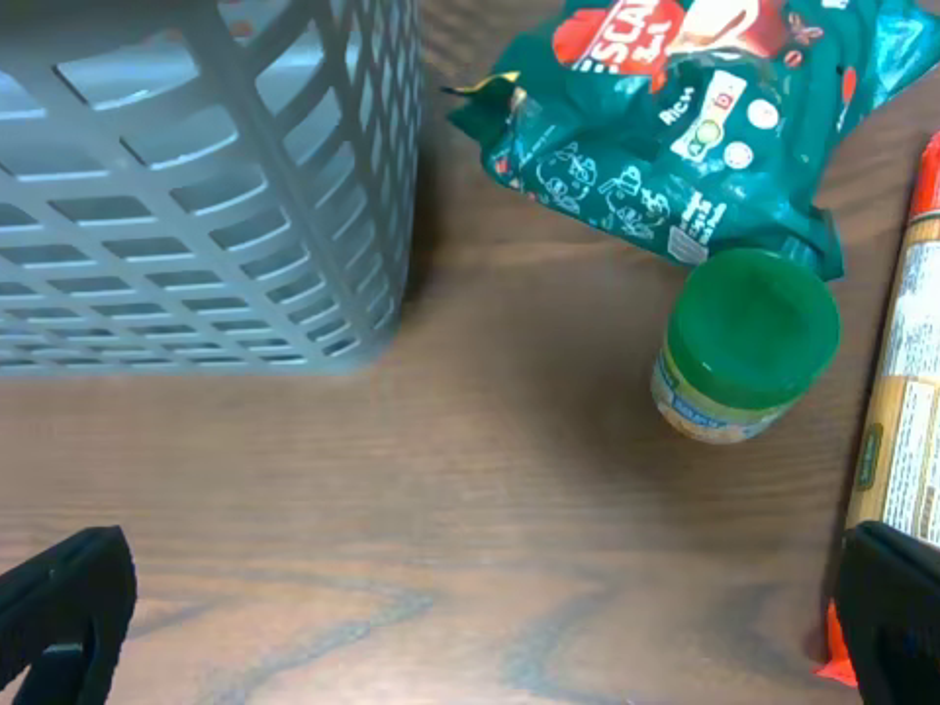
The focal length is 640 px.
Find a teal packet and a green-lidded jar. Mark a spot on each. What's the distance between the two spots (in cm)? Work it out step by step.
Teal packet: pixel (662, 110), depth ≈ 31.8 cm
Green-lidded jar: pixel (751, 345), depth ≈ 25.5 cm
Gap in the image plane ≈ 12.0 cm
Depth gap = 31.8 - 25.5 = 6.3 cm
Total distance = √(gap in the image plane² + depth gap²) = √(12.0² + 6.3²) = 13.6 cm
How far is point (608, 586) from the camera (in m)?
0.30
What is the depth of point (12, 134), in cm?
14.6
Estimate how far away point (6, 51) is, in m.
0.13
